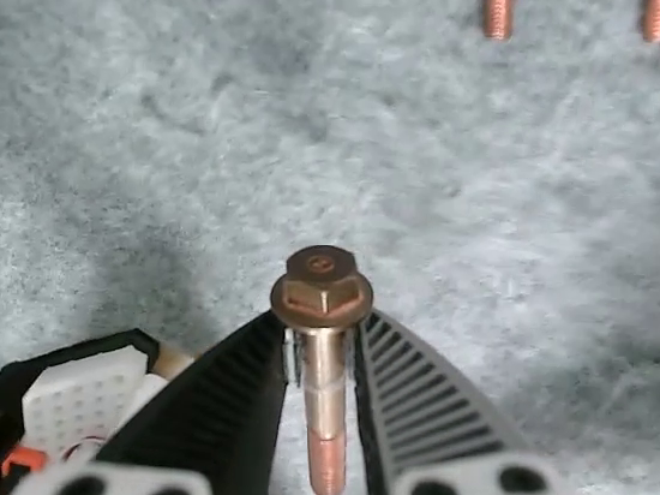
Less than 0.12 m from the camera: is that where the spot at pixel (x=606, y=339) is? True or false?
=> false
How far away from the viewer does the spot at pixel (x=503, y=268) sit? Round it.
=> approximately 0.23 m
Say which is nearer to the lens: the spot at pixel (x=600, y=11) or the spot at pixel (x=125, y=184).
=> the spot at pixel (x=600, y=11)
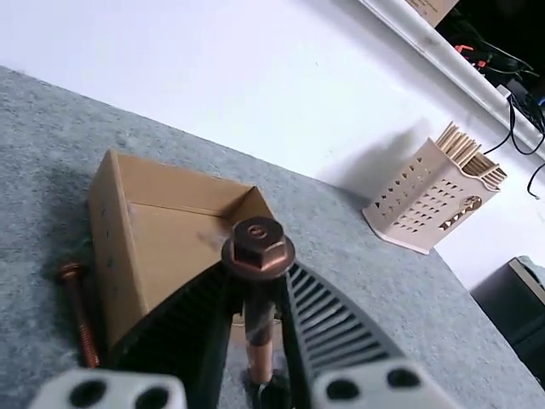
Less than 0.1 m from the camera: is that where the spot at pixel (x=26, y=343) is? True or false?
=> false
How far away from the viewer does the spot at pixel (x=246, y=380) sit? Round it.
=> approximately 0.28 m
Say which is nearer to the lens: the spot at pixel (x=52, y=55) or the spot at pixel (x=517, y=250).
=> the spot at pixel (x=52, y=55)
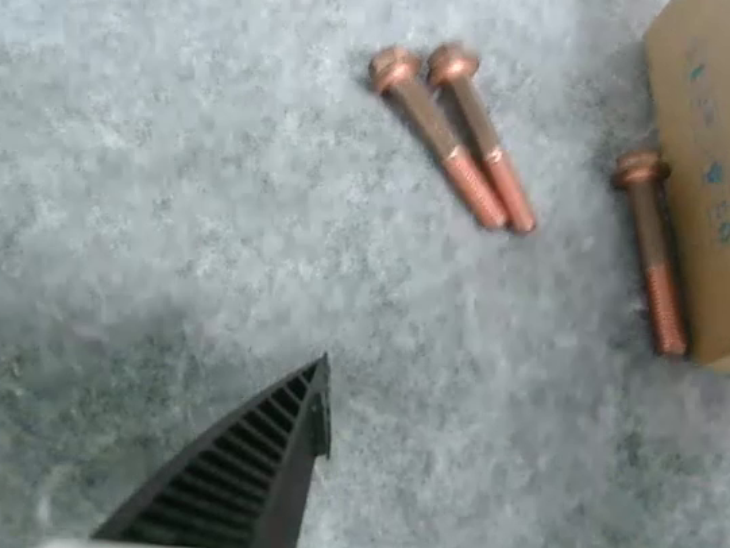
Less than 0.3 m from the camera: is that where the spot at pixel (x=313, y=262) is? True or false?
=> true
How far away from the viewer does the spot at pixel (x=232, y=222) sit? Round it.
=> approximately 0.20 m
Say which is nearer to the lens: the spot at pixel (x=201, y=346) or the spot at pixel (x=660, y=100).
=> the spot at pixel (x=201, y=346)
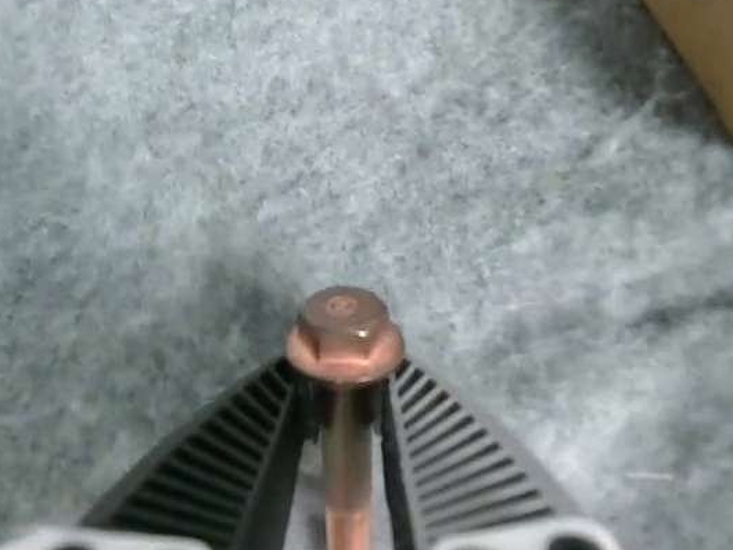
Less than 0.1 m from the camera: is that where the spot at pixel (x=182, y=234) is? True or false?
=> false
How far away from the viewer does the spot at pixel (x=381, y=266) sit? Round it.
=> approximately 0.17 m
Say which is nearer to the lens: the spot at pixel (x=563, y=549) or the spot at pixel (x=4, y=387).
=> the spot at pixel (x=563, y=549)
